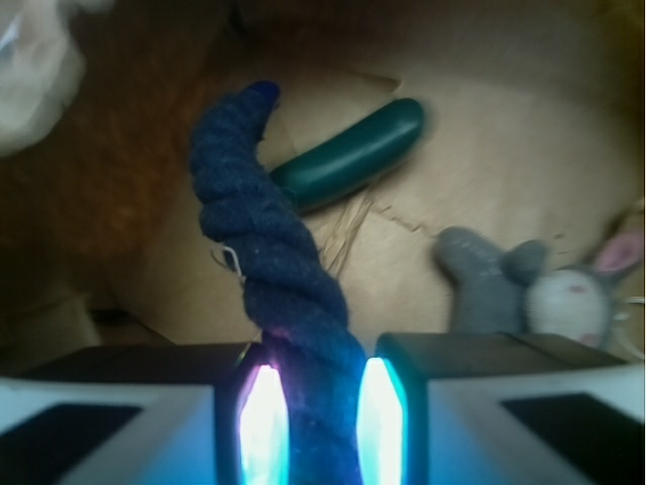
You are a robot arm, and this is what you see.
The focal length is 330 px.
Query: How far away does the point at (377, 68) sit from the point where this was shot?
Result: Somewhere near 15.2 cm.
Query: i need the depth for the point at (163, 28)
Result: 12.1 cm from the camera.
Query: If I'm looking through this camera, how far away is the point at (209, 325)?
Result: Depth: 15.1 cm.
